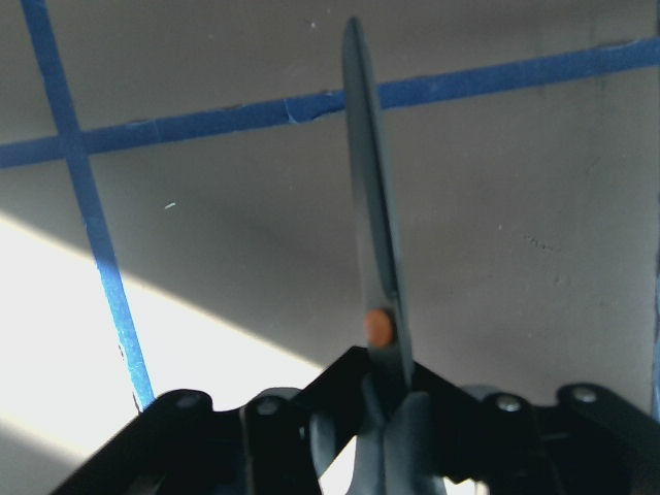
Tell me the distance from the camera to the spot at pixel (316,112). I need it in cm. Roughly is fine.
19 centimeters

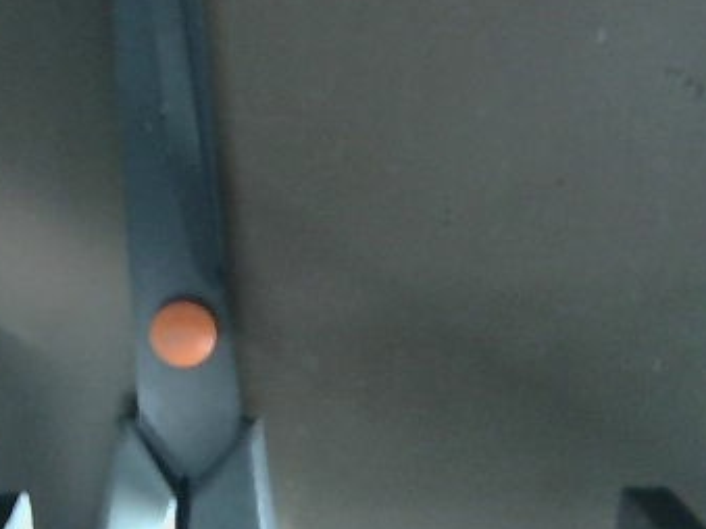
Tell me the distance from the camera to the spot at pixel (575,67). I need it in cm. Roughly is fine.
14 centimeters

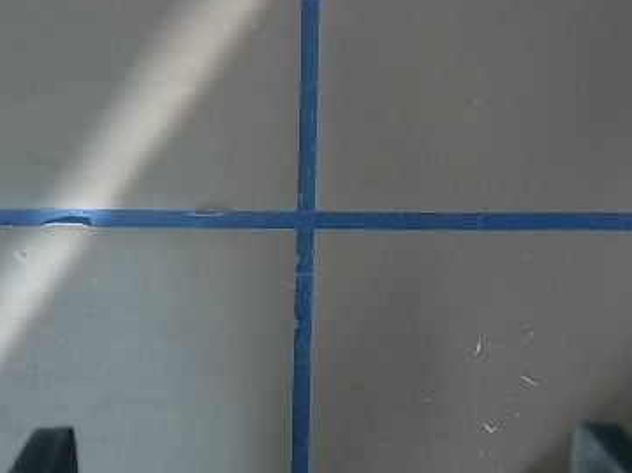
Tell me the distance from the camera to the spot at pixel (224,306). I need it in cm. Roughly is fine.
45 centimeters

